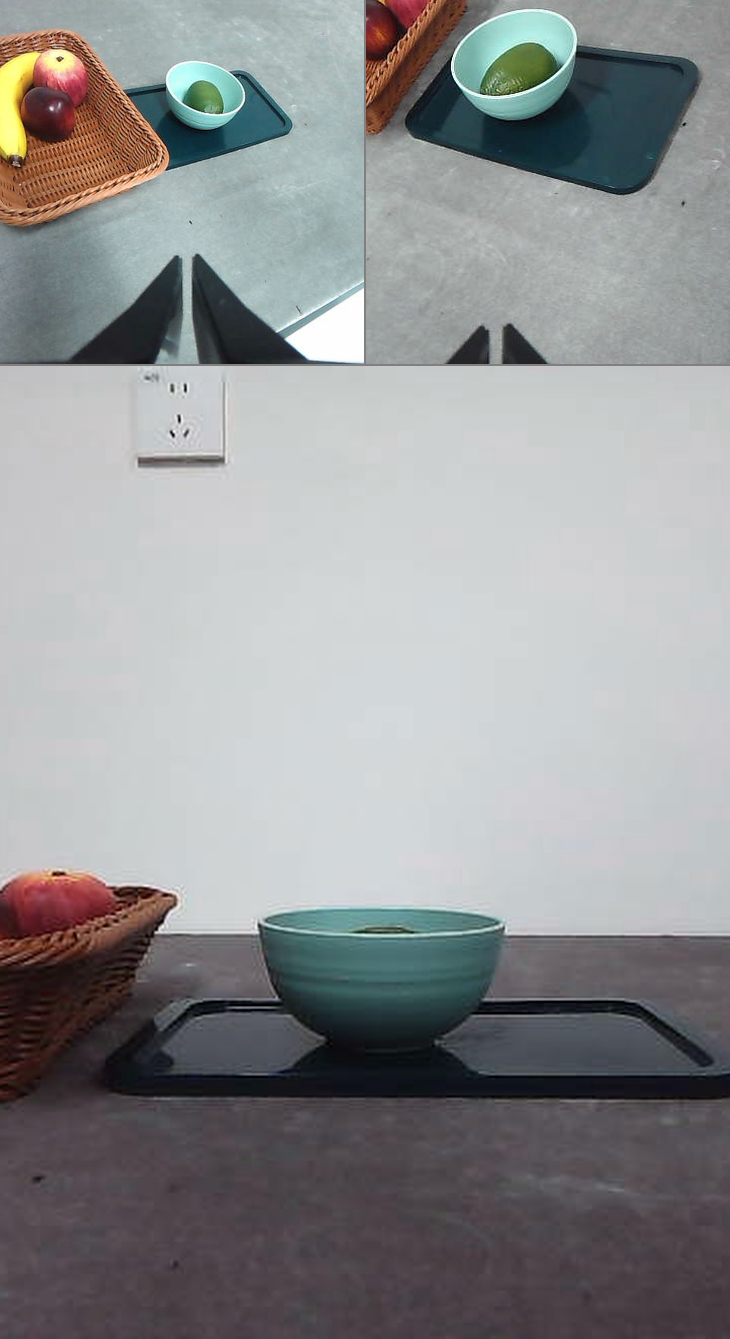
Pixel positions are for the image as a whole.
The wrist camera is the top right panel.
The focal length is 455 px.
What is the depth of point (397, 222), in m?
0.429
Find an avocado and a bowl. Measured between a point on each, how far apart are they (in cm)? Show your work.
Avocado: at (518, 67), depth ~ 42.3 cm
Bowl: at (464, 71), depth ~ 44.5 cm
Offset across the image ~ 5.1 cm
Depth offset = 44.5 - 42.3 = 2.2 cm
Total distance = sqrt(offset across the image**2 + depth offset**2) = sqrt(5.1**2 + 2.2**2) = 5.6 cm
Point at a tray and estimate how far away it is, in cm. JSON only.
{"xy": [617, 120], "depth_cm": 42.3}
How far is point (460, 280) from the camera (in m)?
0.378
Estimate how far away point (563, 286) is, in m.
0.353
